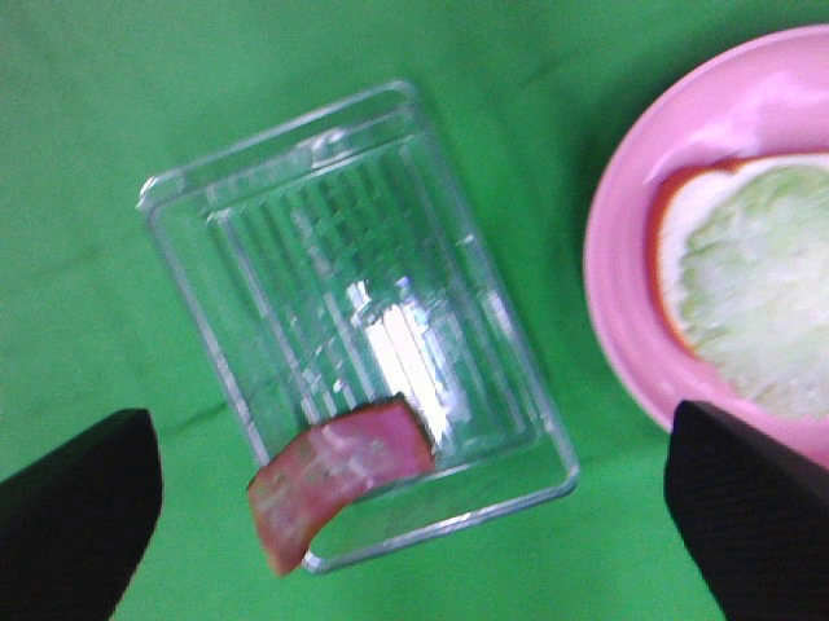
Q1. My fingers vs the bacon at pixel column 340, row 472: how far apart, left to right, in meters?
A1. left by 0.034 m

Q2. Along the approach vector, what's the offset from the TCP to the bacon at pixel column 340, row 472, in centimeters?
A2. 17.2 cm

